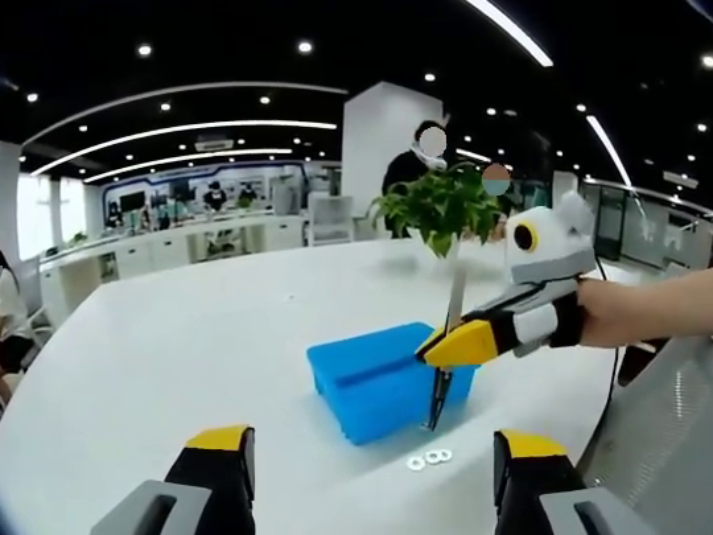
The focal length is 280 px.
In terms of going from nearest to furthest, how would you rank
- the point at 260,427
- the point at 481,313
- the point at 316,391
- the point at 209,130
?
the point at 481,313 < the point at 260,427 < the point at 316,391 < the point at 209,130

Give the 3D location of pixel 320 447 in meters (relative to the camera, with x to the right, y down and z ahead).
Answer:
(-0.038, 0.168, 0.222)

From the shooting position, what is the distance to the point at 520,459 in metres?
0.07

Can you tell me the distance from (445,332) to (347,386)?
0.565 ft

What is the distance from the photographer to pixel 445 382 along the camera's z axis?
0.17 meters

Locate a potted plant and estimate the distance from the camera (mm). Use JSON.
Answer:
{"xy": [448, 210], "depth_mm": 707}

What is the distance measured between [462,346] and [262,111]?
5183mm

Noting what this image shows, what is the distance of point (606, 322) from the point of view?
163mm

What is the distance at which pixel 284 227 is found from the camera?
281.2cm

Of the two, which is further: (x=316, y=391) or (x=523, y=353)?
(x=316, y=391)

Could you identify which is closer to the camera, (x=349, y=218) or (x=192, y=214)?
(x=349, y=218)

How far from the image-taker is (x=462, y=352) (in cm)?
16.5

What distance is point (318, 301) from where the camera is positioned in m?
0.59

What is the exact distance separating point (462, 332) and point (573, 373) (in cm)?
30.4

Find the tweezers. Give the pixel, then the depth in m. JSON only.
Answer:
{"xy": [440, 394], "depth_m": 0.175}

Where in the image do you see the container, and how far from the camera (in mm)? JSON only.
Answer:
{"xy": [362, 378], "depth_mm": 324}

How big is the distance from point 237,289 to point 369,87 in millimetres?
3520

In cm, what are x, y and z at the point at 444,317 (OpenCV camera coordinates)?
(16.8, 9.5, 50.6)

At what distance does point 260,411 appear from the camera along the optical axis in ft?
0.88

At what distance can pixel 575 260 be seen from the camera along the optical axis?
169 millimetres
